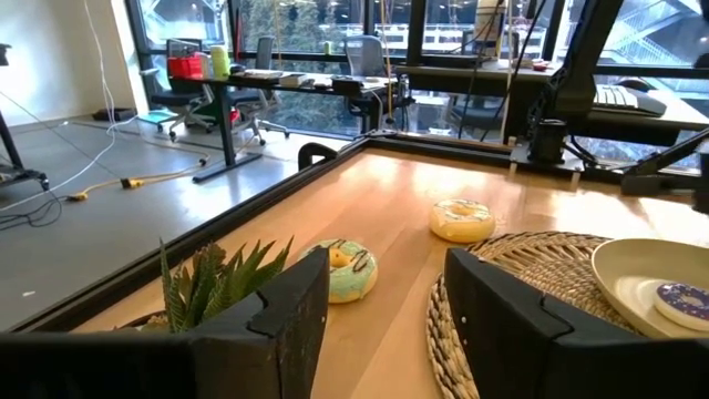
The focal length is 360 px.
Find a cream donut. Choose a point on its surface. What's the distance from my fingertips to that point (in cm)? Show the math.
Where the fingertips would meet: pixel (391, 267), depth ≈ 11.0 cm
Cream donut: pixel (463, 217), depth ≈ 44.2 cm
Forward = object depth - fingertip depth = 44.2 - 11.0 = 33.2 cm
Right of the fingertips ≈ 12.0 cm
Down from the fingertips ≈ -0.2 cm
Straight-line distance = sqrt(forward^2 + right^2 + down^2) = sqrt(33.2^2 + 12.0^2 + (-0.2)^2) = 35.3 cm
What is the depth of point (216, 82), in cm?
254.2
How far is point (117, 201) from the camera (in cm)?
258.0
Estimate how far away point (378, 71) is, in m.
3.434
